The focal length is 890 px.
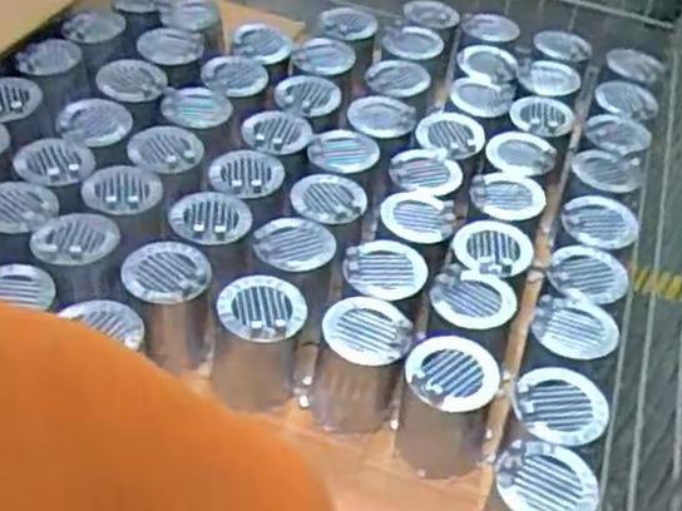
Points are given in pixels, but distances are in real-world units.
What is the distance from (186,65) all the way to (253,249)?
0.363 metres

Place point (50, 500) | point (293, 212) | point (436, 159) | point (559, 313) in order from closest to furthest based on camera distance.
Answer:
point (50, 500)
point (559, 313)
point (293, 212)
point (436, 159)

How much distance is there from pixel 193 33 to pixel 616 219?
0.618m

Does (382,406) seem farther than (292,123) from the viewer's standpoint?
No

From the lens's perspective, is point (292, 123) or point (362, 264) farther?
point (292, 123)

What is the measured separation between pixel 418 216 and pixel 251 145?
23.2 cm

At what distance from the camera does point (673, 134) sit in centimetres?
105.3

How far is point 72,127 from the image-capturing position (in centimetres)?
105.5

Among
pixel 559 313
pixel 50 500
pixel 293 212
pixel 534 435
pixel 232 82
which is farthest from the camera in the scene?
pixel 232 82

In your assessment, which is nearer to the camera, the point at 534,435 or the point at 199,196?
the point at 534,435

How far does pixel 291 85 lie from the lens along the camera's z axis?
3.931ft

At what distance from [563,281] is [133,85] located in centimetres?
59.5

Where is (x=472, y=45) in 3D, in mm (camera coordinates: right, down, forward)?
(191, -306, 1292)

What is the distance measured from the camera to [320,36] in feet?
4.185

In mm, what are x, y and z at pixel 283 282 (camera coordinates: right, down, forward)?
(-59, 28, 916)

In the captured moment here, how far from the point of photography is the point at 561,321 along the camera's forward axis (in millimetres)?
899

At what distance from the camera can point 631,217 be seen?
1.049m

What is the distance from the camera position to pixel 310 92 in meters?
1.188

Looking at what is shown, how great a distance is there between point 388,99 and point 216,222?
1.124ft

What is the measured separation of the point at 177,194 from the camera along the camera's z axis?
101.6cm

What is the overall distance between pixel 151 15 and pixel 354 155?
41.1 cm

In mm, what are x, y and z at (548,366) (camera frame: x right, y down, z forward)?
(199, 106, 850)

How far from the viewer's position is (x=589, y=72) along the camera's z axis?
1.301m
